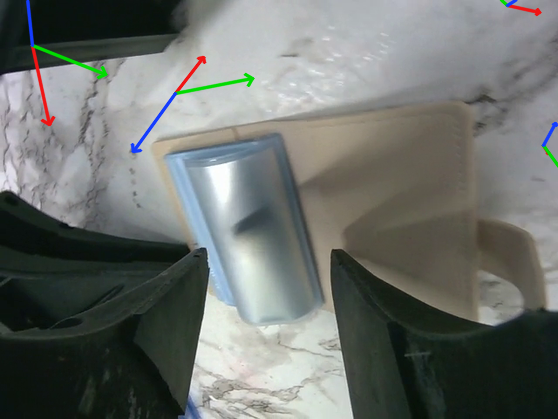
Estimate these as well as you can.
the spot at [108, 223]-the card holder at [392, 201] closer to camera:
The card holder at [392, 201].
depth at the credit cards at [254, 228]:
16.2 cm.
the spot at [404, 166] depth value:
13.5 cm.
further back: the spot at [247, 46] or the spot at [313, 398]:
The spot at [313, 398].
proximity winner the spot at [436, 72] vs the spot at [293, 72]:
The spot at [436, 72].
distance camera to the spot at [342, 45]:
12.5 cm.
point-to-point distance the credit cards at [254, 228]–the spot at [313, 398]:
15.0 cm.
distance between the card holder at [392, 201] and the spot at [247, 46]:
8.9 cm.
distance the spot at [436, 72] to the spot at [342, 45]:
3.5 cm.
